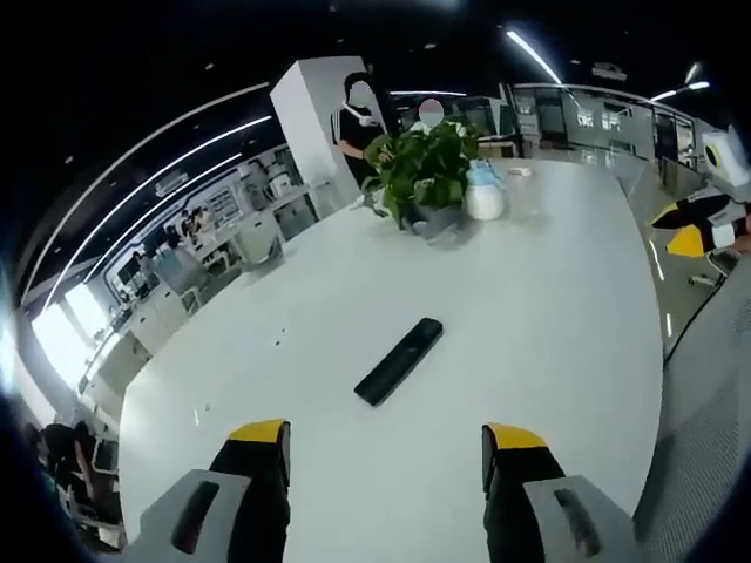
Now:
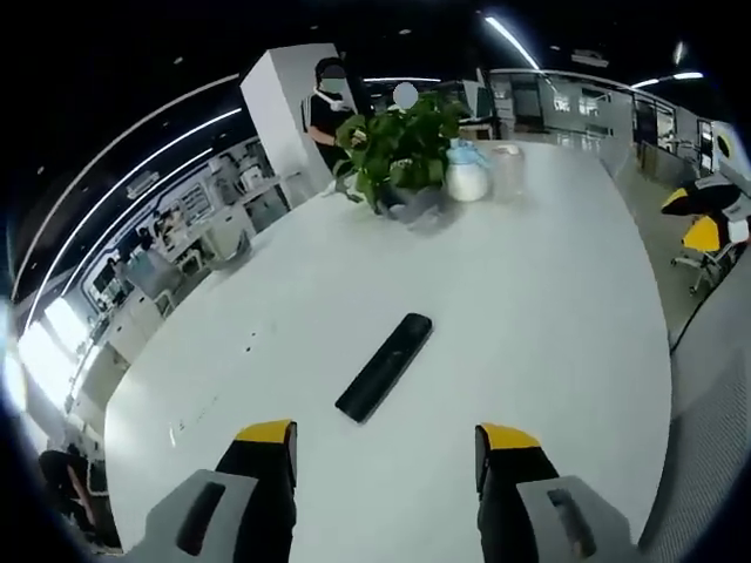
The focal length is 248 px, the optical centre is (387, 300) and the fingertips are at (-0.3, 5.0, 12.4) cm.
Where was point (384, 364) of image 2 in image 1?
[399, 358]
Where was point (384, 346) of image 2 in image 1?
[400, 344]
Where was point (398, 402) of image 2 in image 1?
[409, 392]
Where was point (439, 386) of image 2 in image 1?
[446, 380]
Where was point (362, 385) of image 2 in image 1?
[378, 375]
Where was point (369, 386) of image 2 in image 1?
[384, 376]
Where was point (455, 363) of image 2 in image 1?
[461, 362]
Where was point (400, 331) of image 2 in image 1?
[415, 332]
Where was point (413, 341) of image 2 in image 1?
[425, 341]
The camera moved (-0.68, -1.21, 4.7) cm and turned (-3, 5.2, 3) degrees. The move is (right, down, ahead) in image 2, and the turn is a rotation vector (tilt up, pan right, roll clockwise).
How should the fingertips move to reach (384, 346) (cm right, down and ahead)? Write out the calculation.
Same point in image 1: (400, 344)
Lens distortion: too large to triangulate
Depth ≈ 29.5 cm
Right of the camera = (x - centre x) · depth / focal length = (384 - 387) · 29.5 / 248 = -0.4 cm
Down from the camera = (y - centre y) · depth / focal length = (346 - 300) · 29.5 / 248 = 5.5 cm
From the fingertips = (right, down, depth) - fingertips = (-0.4, 5.5, 29.5) - (-0.3, 5.0, 12.4) = (-0.1, 0.5, 17.1) cm
Between the fingers? no
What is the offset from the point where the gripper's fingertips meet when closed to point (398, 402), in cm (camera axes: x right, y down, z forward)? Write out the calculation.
Same point in image 1: (409, 392)
Lens distortion: small
With the camera's turn undone = (409, 392) rotated by (3, -5.2, -3) degrees = (391, 376)
Parallax in y = 376 - 402 = -26 px
Pixels from centre = 376 - 300 = 76 px
Depth = (focal length · move down - pixels from centre · move ahead) / parallax = (248 · (-1.21) - 76 · 4.7) / (-26) = (-300.08 - 357.2) / (-26) = -657.28 / (-26) = 25.3 cm
Right of the camera ≈ 1.2 cm
Down from the camera ≈ 11.1 cm
From the fingertips = (right, down, depth) - fingertips = (1.2, 11.1, 25.3) - (-0.3, 5.0, 12.4) = (1.5, 6.1, 12.9) cm
Between the fingers? no
